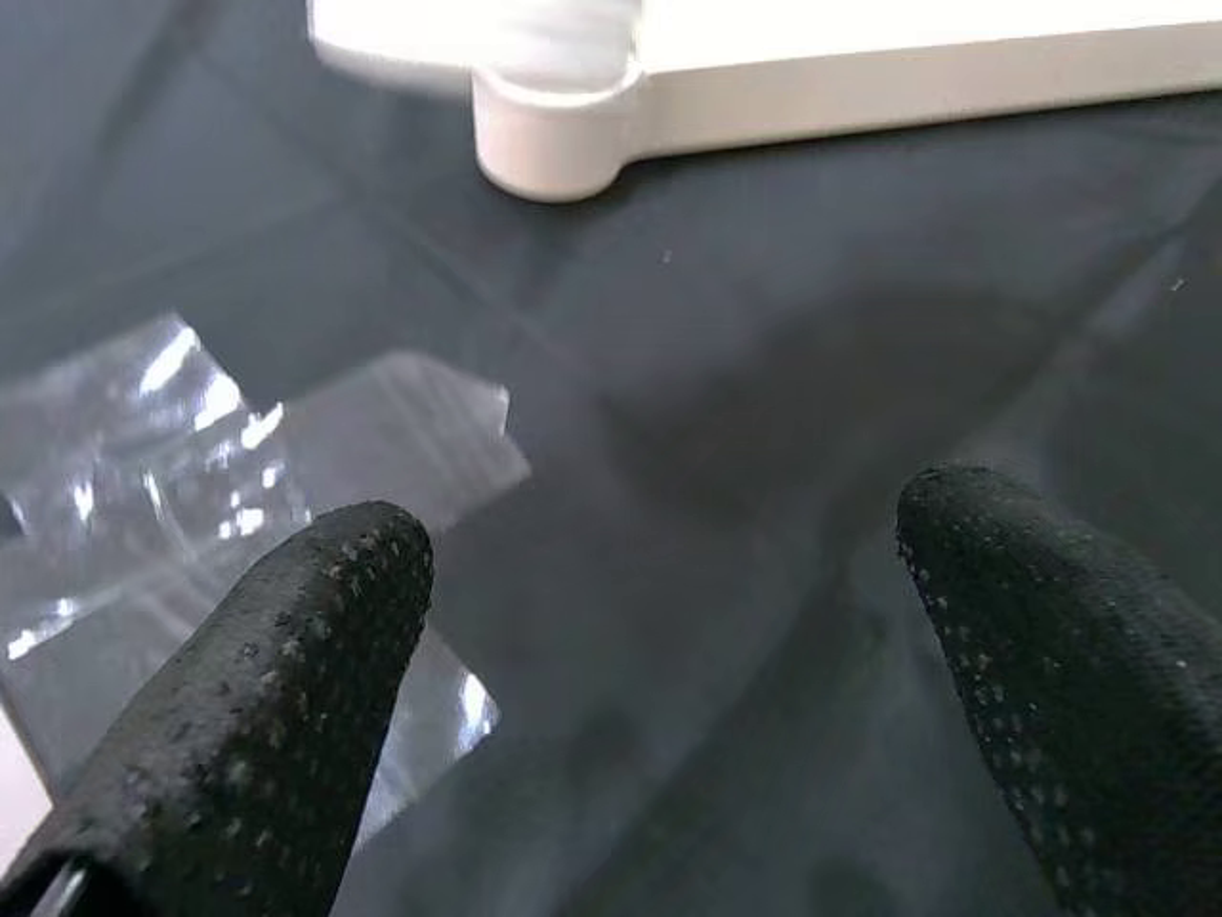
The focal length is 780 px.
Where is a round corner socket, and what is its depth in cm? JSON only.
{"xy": [554, 148], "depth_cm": 24.5}
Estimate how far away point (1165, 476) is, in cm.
21.1
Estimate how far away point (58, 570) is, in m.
0.165
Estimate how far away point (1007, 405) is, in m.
0.221
